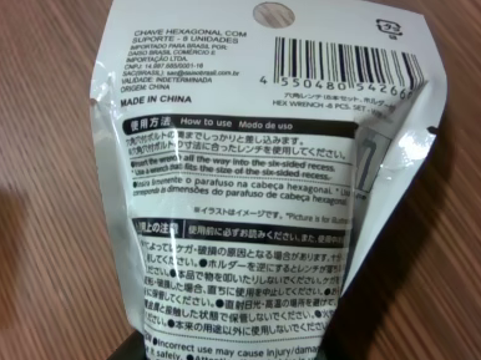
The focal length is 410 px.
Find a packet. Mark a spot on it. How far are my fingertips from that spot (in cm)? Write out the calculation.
Where the fingertips would meet: at (230, 341), depth ≈ 9.5 cm
Packet: at (262, 121), depth ≈ 7.8 cm
Ahead = object depth − fingertip depth = 7.8 − 9.5 = -1.7 cm
Right of the fingertips ≈ 0.6 cm
Down from the fingertips ≈ -4.9 cm
Total distance = √(ahead² + right² + down²) = √((-1.7)² + 0.6² + (-4.9)²) = 5.2 cm
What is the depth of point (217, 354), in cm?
7.4
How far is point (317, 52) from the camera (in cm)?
8.5
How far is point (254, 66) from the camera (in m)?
0.082
